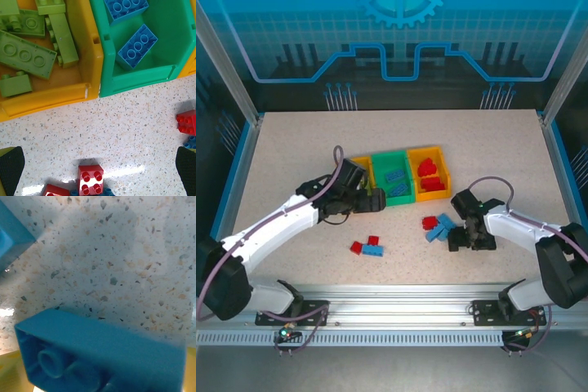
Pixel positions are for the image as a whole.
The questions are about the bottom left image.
Need the left-right offset of the blue brick at (101, 351) wrt the fingertips. (in cm)
Answer:
0.3 cm to the left.
